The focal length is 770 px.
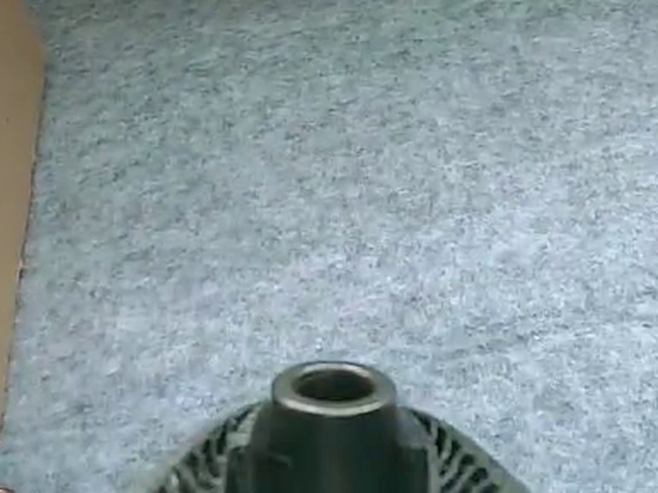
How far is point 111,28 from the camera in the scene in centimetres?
34.7

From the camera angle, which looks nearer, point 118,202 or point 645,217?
point 645,217

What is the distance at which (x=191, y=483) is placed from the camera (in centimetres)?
10.5

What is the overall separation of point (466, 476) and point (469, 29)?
0.245 m

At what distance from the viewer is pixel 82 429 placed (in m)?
0.228

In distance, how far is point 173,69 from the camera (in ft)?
1.062

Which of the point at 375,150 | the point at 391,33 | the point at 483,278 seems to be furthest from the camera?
the point at 391,33

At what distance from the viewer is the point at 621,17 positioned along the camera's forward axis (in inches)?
12.07

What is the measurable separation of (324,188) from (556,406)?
0.110m

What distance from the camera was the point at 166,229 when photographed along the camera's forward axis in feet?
0.887

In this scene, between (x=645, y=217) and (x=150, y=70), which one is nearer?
(x=645, y=217)

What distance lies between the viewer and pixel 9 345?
248 millimetres

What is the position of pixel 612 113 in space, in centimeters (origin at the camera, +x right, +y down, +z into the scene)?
(10.3, -4.8, 27.6)

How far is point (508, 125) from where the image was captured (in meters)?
0.279

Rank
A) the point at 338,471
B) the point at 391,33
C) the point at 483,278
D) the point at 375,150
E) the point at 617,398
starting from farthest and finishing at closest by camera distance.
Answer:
the point at 391,33, the point at 375,150, the point at 483,278, the point at 617,398, the point at 338,471

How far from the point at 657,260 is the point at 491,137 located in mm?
74

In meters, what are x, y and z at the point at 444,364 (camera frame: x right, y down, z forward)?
(0.034, 0.034, 0.224)

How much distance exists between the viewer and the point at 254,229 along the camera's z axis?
264 millimetres

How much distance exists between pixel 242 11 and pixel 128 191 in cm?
10.6

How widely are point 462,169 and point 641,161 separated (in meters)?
0.061

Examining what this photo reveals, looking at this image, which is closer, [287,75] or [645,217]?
[645,217]

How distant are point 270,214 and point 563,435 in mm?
122

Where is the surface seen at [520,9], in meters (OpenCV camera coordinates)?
(0.079, -0.098, 0.319)
